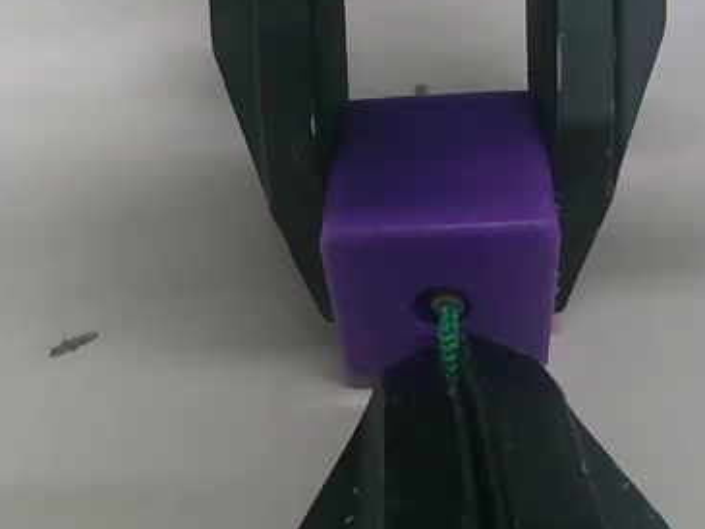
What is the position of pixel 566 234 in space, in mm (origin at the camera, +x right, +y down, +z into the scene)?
(29, -4, 103)

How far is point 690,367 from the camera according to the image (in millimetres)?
107

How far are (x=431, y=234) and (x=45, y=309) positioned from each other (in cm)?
7.0

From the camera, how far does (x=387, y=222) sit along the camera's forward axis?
0.092 metres

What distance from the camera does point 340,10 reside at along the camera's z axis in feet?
0.371

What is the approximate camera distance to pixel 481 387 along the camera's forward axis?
0.082m

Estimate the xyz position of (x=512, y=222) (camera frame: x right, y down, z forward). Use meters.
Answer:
(0.019, -0.005, 0.090)

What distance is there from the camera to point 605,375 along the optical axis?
10.8 cm

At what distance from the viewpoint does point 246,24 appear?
10.2cm

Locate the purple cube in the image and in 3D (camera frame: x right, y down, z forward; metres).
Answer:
(445, 234), at (0.011, -0.004, 0.091)

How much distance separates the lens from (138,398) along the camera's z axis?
4.44 inches

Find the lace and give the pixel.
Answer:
(449, 356)

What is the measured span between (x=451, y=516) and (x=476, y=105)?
2.52 inches

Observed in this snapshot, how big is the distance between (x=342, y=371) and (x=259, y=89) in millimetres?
41

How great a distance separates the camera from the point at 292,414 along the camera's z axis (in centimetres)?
10.8

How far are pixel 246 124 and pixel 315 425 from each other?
0.140 feet

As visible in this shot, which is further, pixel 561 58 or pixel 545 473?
pixel 561 58
